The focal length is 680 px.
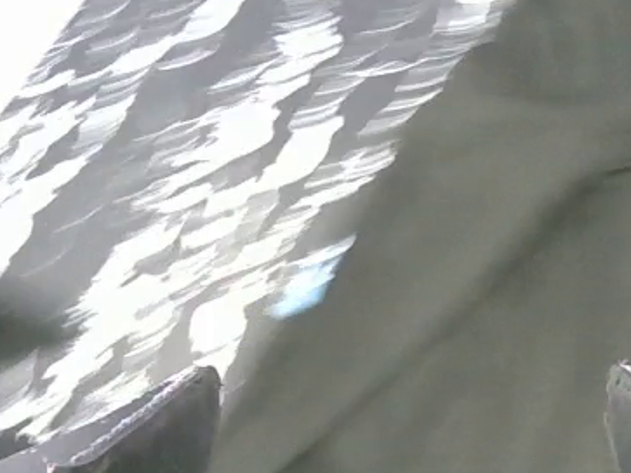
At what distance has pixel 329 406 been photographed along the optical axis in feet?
1.351

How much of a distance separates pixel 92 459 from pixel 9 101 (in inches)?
23.16

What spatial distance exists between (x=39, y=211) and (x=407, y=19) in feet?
1.053

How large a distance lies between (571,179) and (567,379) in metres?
0.115

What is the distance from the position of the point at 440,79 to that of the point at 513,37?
53 mm

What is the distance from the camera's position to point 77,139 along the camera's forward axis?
1.882 ft

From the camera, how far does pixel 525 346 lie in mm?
365

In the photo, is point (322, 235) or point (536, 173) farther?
point (322, 235)

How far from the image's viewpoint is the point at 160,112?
543 millimetres

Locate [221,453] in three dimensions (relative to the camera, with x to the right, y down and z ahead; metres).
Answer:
(-0.059, 0.138, 0.435)

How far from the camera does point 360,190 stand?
44.6cm

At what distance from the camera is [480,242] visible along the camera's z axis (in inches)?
15.58

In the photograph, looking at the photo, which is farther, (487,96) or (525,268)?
(487,96)

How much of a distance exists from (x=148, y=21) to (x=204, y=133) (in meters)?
0.123

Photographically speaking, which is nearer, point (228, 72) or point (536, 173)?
point (536, 173)

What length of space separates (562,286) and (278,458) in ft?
0.657

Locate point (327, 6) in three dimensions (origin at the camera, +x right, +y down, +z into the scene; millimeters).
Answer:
(10, -163, 502)

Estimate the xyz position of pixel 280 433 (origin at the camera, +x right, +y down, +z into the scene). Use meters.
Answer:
(-0.021, 0.122, 0.421)

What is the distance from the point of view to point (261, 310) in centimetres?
45.3

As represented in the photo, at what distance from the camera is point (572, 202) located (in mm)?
376

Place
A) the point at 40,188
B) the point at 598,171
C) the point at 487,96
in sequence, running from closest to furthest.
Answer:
1. the point at 598,171
2. the point at 487,96
3. the point at 40,188

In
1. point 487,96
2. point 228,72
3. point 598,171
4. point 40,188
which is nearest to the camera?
point 598,171

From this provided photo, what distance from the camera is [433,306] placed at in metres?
0.398
